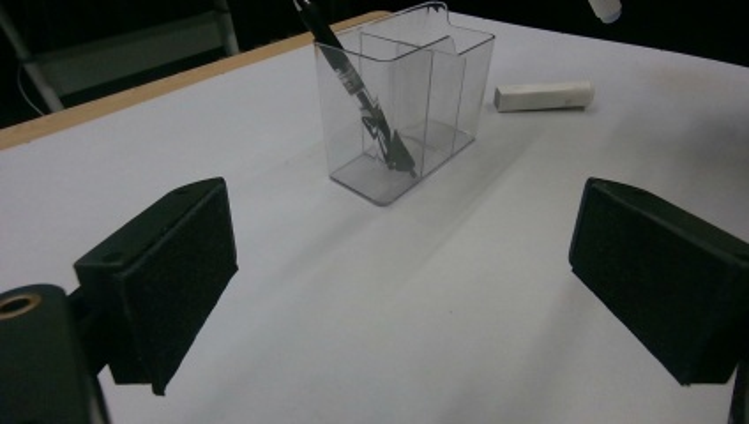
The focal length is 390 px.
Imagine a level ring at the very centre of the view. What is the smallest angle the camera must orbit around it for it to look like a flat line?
about 41 deg
